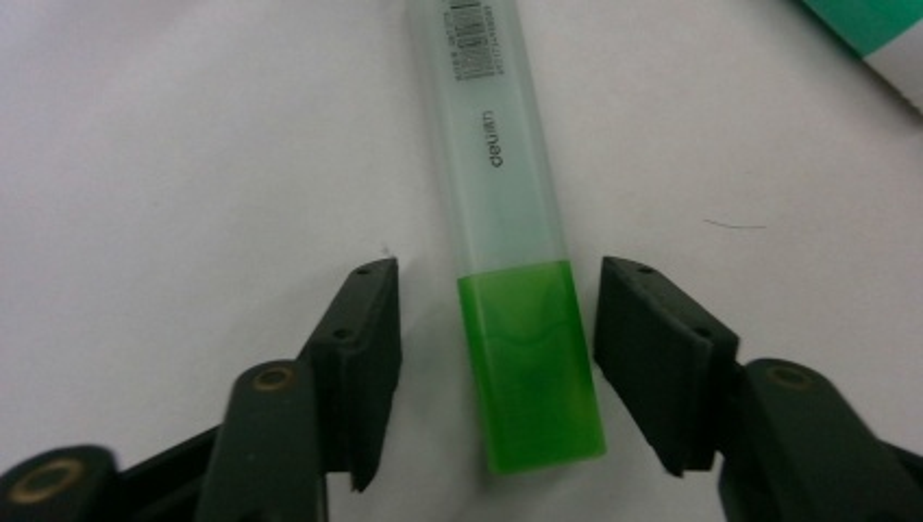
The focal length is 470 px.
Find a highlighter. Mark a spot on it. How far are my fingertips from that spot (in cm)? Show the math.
Where the fingertips would meet: at (501, 292), depth ≈ 11.4 cm
Highlighter: at (521, 312), depth ≈ 9.6 cm
Ahead = object depth - fingertip depth = 9.6 - 11.4 = -1.8 cm
Right of the fingertips ≈ 0.3 cm
Down from the fingertips ≈ 0.3 cm
Distance = √(ahead² + right² + down²) = √((-1.8)² + 0.3² + 0.3²) = 1.8 cm
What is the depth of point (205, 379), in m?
0.107
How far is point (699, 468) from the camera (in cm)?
7.2
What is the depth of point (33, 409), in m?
0.106
